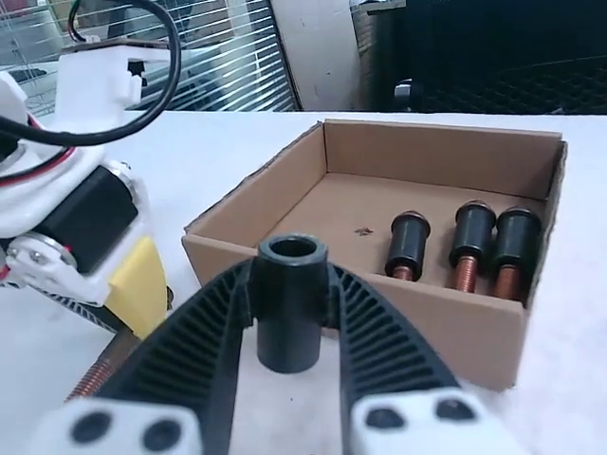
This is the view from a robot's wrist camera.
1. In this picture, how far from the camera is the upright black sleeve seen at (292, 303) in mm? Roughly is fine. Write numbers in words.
One hundred twelve millimetres.
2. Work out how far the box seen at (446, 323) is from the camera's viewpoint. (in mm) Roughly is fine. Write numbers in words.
One hundred fifty-five millimetres.
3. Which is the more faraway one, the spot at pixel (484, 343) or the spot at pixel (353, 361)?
The spot at pixel (484, 343).
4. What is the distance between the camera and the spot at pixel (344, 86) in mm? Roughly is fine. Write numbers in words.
One thousand one hundred three millimetres.
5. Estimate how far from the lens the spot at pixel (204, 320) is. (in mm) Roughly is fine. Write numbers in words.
Ninety-nine millimetres.
